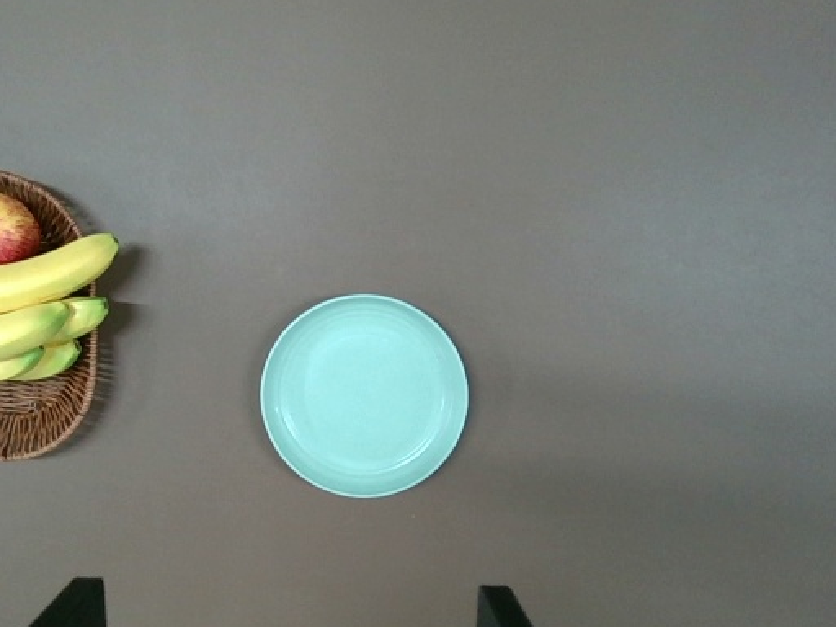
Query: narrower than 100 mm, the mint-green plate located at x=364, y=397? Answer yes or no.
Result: No.
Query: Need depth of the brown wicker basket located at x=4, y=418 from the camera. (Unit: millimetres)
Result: 647
